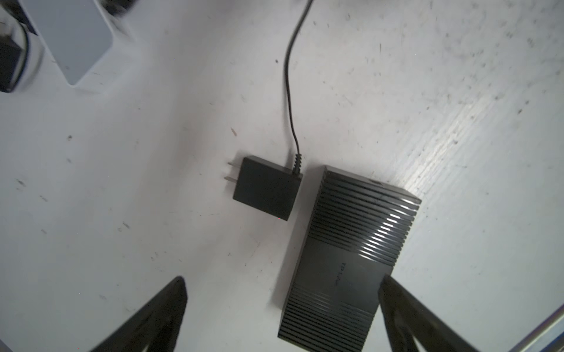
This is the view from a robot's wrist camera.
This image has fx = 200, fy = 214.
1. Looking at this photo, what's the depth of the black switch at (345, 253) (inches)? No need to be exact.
Approximately 6 inches
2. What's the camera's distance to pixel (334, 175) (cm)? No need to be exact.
Approximately 14 centimeters
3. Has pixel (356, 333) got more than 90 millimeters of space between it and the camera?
Yes
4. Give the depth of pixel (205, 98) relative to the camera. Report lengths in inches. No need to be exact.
Approximately 7 inches
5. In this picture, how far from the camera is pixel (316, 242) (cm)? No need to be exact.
Approximately 15 centimeters
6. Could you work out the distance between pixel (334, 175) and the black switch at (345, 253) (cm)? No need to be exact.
Approximately 6 centimeters
